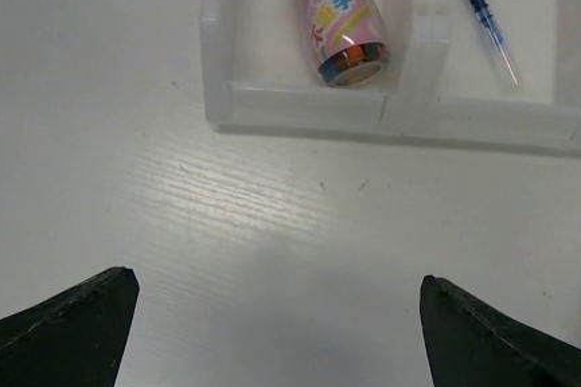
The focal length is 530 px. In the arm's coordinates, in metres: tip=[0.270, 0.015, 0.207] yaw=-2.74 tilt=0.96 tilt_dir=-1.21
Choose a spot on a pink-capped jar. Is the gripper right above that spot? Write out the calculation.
Pink-capped jar: pixel (344, 28)
Spot straight below the gripper: (268, 273)
Offset right in the image: about 0.041 m
Offset up in the image: about 0.141 m
Image right, in the arm's axes = (cos(yaw), sin(yaw)) = (cos(-2.74), sin(-2.74)) = (-0.920, -0.391)
Image up, in the arm's axes = (-sin(yaw), cos(yaw)) = (0.391, -0.920)
Move = offset right * image right + offset up * image up = 0.041 * (-0.920, -0.391) + 0.141 * (0.391, -0.920) = (0.017, -0.146) m
Goal = tip + move = (0.270, 0.015) + (0.017, -0.146) = (0.287, -0.131) m
Distance to move = sqrt(0.017^2 + (-0.146)^2) = 0.147 m
Lined up (within 0.02 m)? 0.147 >= 0.02, so no
